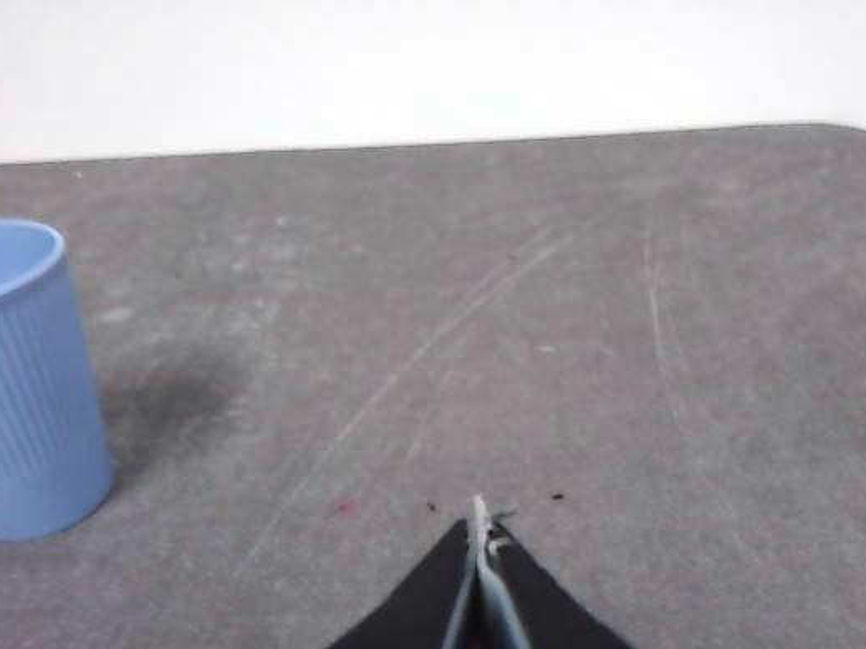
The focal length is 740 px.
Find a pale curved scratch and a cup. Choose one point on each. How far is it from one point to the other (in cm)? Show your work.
Pale curved scratch: pixel (490, 285), depth ≈ 46.7 cm
Cup: pixel (24, 456), depth ≈ 27.2 cm
Offset in the image plane ≈ 19.5 cm
Depth offset = 46.7 - 27.2 = 19.5 cm
Distance = √(offset in the image plane² + depth offset²) = √(19.5² + 19.5²) = 27.6 cm
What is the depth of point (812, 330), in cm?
41.0
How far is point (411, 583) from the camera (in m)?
0.102
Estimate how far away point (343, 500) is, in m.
0.309
